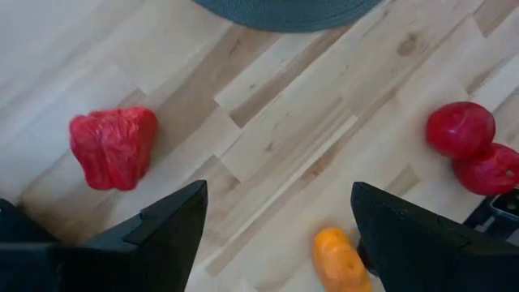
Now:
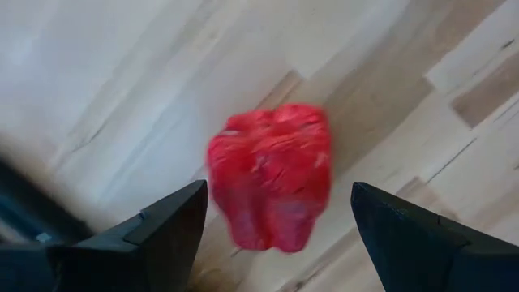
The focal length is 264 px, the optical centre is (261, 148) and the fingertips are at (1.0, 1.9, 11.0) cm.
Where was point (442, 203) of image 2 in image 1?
[229, 171]
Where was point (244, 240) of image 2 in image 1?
[95, 182]
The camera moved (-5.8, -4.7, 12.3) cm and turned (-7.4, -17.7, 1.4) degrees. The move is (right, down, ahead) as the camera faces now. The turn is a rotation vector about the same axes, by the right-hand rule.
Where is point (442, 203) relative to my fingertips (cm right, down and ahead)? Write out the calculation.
In image 1: (229, 171)
Lens distortion: small
Without the rotation = (229, 171) rotated by (7.4, 17.7, -1.4) degrees = (312, 136)
Disparity in x = 312 - 442 = -130 px
Pixels from centre = 312 - 261 = 51 px
Depth = (focal length · move right - pixels from centre · move ahead) / disparity = (264 · (-5.8) - 51 · 12.3) / (-130) = (-1531.2 - 627.3) / (-130) = -2158.5 / (-130) = 16.6 cm
Right of the camera ≈ 11.6 cm
Down from the camera ≈ 3.5 cm
Offset = (right, down, depth) - fingertips = (11.6, 3.5, 16.6) - (1.0, 1.9, 11.0) = (10.6, 1.6, 5.6) cm
Would closing now pinch that exact spot? no
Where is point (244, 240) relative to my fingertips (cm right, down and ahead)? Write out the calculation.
In image 1: (95, 182)
Lens distortion: small
Without the rotation = (95, 182) rotated by (7.4, 17.7, -1.4) degrees = (194, 148)
Disparity in y = 148 - 240 = -92 px
Pixels from centre = 148 - 148 = 0 px
Depth = (focal length · move down - pixels from centre · move ahead) / disparity = (264 · (-4.7) - 0 · 12.3) / (-92) = (-1240.8 - 0) / (-92) = -1240.8 / (-92) = 13.5 cm
Right of the camera = (x - centre x) · depth / focal length = (244 - 261) · 13.5 / 264 = -0.9 cm
Down from the camera = (y - centre y) · depth / focal length = (240 - 148) · 13.5 / 264 = 4.7 cm
Offset = (right, down, depth) - fingertips = (-0.9, 4.7, 13.5) - (1.0, 1.9, 11.0) = (-1.9, 2.8, 2.5) cm
Would closing now pinch that exact spot? no
